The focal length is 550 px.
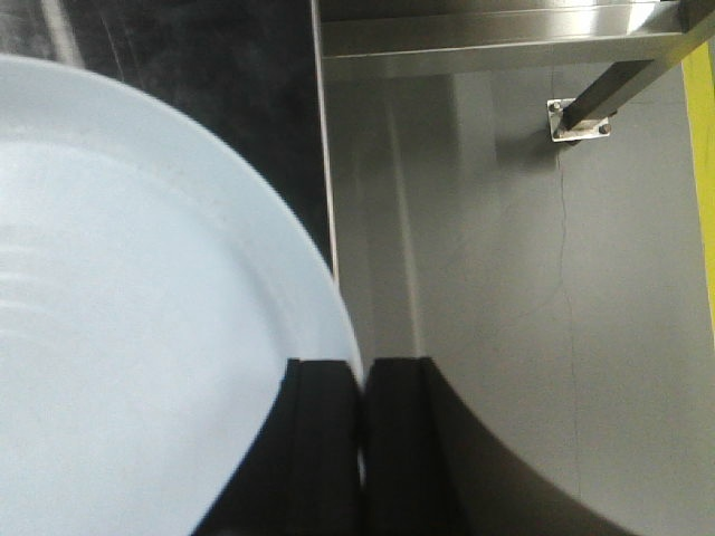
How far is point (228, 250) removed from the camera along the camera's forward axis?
16.0cm

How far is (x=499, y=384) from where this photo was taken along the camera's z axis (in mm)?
939

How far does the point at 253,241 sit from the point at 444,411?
78 mm

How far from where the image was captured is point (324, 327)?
139mm

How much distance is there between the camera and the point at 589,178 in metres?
1.00

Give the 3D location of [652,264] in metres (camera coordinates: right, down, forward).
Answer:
(0.512, 0.027, 0.975)

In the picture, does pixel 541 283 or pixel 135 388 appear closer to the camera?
pixel 135 388

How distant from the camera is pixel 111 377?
0.503ft

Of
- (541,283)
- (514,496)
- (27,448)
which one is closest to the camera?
(514,496)

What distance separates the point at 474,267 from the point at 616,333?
0.857 feet

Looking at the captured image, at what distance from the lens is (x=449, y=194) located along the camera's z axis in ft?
3.27

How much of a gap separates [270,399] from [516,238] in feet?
2.92

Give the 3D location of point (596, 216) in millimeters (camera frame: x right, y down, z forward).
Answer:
(421, -57, 991)

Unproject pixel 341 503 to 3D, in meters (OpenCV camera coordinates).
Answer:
(-0.002, 0.035, 0.076)

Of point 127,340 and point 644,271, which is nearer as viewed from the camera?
point 127,340

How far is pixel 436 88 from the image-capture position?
1.04 metres

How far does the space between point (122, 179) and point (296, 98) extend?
0.179ft

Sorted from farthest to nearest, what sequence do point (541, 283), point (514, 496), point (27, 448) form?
point (541, 283) > point (27, 448) > point (514, 496)

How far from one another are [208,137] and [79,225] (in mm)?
45

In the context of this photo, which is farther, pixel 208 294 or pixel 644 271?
pixel 644 271

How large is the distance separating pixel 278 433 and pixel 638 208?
1.04m

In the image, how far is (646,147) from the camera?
3.328 feet

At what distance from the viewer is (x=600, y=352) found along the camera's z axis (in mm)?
947
